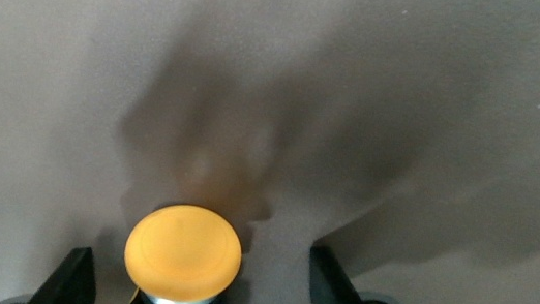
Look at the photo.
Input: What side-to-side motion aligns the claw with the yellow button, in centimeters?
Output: Just about 0.4 cm left.
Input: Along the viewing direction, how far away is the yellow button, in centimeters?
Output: 13.0 cm or so.
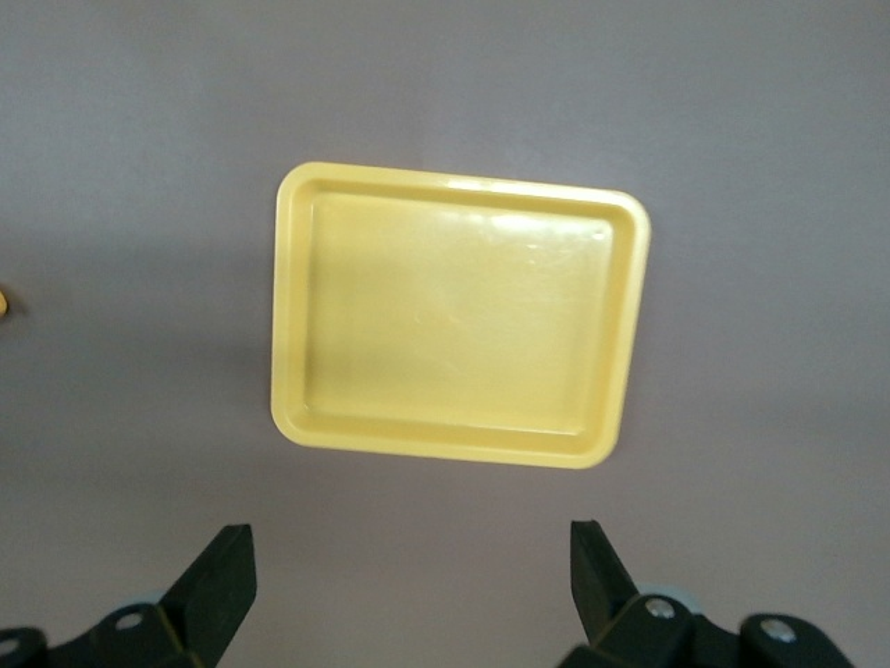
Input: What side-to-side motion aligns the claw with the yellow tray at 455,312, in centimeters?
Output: Just about 2.1 cm right.
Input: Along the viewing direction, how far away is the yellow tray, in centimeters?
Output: 52.4 cm or so.
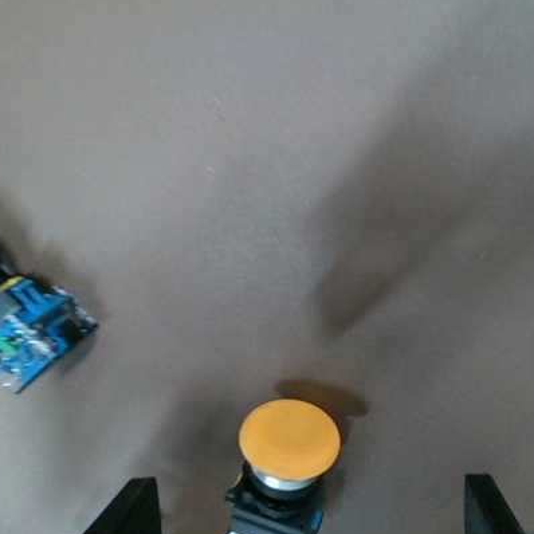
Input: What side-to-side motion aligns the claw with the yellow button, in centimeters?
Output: Just about 1.1 cm left.
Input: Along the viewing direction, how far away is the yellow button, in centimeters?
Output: 19.8 cm or so.
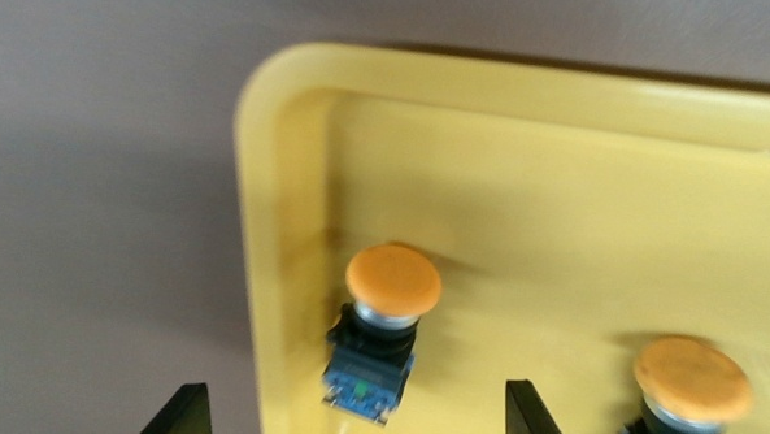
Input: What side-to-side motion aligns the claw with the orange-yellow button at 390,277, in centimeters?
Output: Just about 1.1 cm right.
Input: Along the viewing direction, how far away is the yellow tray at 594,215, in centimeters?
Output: 19.5 cm or so.
